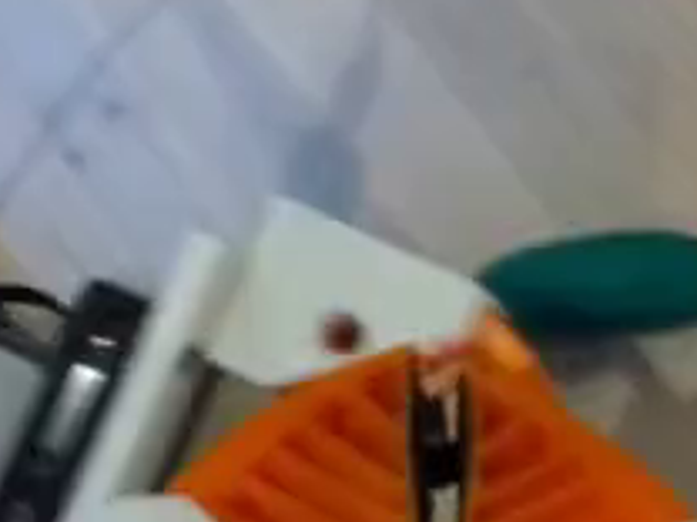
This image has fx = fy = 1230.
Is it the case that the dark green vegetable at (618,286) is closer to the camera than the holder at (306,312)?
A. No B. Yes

A

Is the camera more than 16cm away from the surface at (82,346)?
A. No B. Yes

B

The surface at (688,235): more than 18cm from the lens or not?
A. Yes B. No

A

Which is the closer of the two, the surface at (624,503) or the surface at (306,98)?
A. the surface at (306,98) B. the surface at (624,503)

B

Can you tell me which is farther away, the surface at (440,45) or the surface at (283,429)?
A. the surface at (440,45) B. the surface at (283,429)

A

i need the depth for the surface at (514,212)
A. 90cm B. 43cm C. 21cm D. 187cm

B

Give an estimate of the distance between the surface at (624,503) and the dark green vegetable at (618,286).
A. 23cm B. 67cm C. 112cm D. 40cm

A

